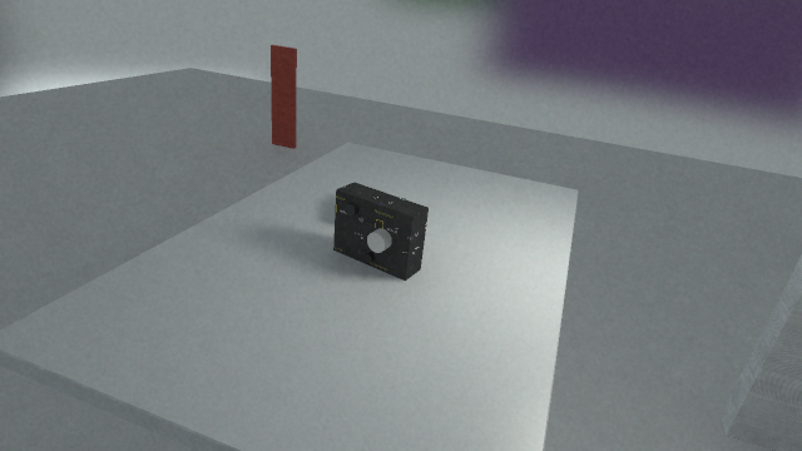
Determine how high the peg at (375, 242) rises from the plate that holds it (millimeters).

22 mm.

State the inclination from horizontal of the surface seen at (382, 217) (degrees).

90°.

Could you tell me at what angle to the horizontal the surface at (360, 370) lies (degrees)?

0°.

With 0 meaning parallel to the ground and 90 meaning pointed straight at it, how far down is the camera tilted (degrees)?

26°.

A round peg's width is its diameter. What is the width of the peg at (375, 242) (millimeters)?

38 mm.

